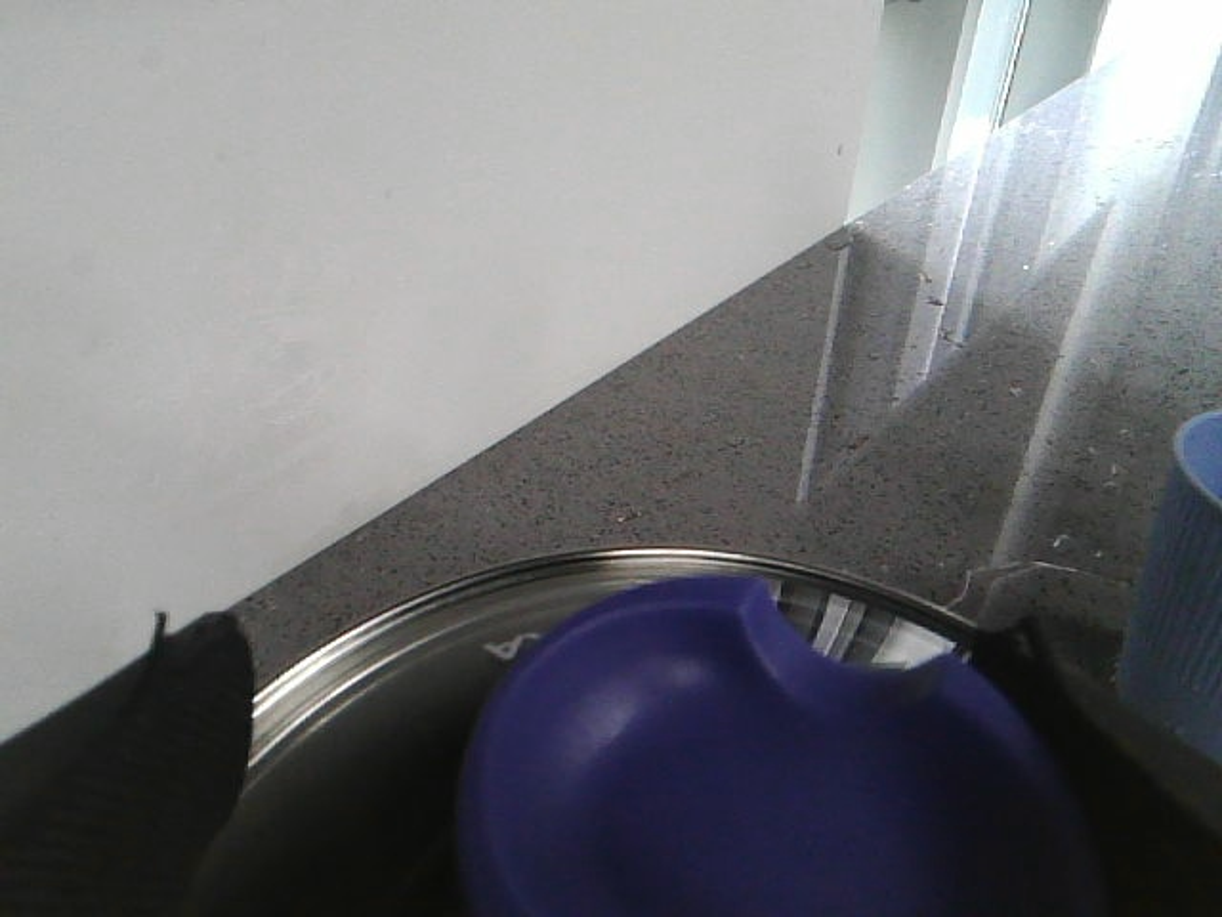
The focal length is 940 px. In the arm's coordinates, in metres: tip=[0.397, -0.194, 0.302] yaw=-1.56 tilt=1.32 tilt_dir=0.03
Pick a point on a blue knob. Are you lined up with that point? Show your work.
Blue knob: at (764, 767)
Going straight down, the gripper lands at: (608, 688)
Offset right in the image ≈ 0.017 m
Offset up in the image ≈ -0.015 m
Image right, in the arm's axes = (cos(yaw), sin(yaw)) = (cos(-1.56), sin(-1.56)) = (0.011, -1.000)
Image up, in the arm's axes = (-sin(yaw), cos(yaw)) = (1.000, 0.011)
Move = offset right × image right + offset up × image up = 0.017 × (0.011, -1.000) + (-0.015) × (1.000, 0.011) = (-0.015, -0.017) m
Goal = tip + move = (0.397, -0.194) + (-0.015, -0.017) = (0.382, -0.211) m
Length of the move = √((-0.015)² + (-0.017)²) = 0.023 m
Lined up (within 0.02 m)? 0.023 ≥ 0.02, so no
